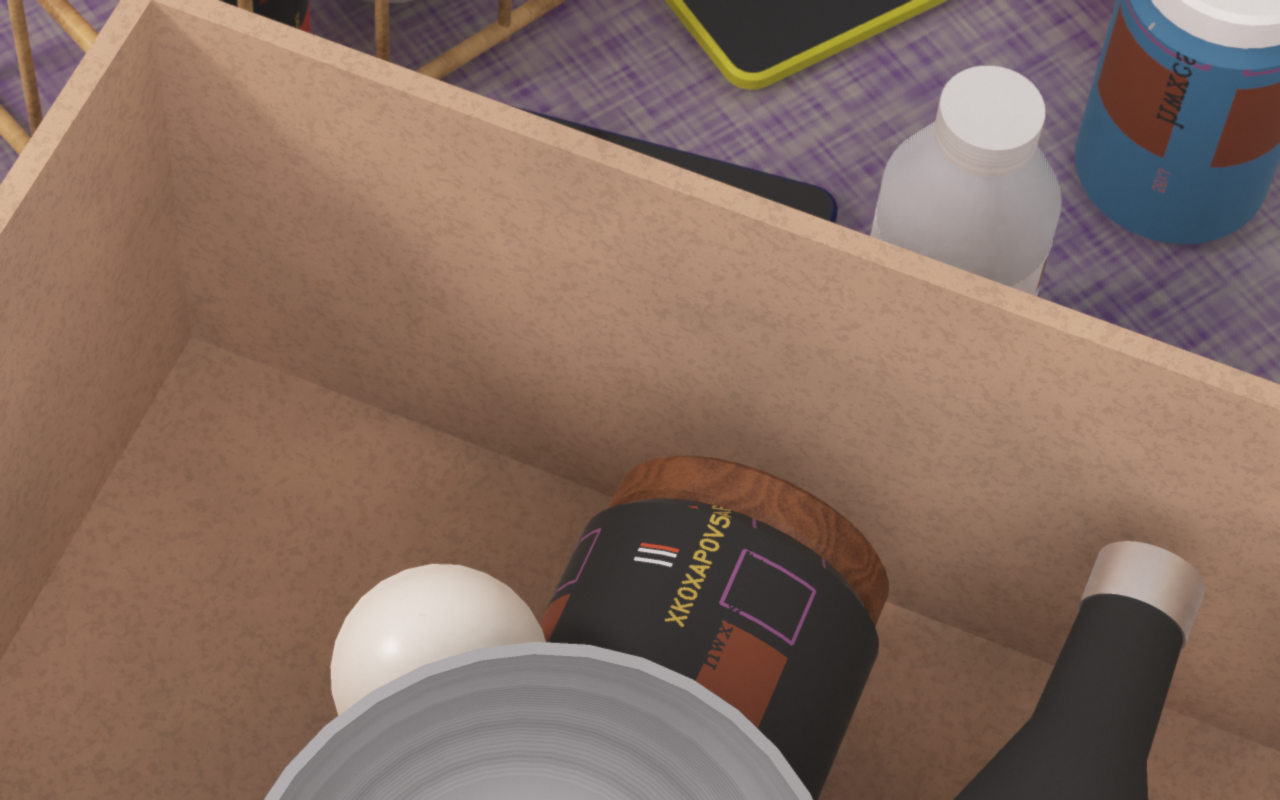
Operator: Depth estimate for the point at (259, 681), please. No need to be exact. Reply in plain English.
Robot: It's roughly 37 in from the lens.
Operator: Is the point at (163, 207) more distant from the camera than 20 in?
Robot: Yep.
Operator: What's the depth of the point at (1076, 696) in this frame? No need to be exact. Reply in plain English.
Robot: Approximately 32 in.
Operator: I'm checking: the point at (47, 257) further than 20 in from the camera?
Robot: Yep.
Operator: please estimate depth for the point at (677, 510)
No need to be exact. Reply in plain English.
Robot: I'd say 34 in.
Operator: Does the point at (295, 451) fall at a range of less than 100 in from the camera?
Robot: Yep.
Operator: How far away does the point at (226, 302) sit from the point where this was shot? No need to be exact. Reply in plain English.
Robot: Around 38 in.
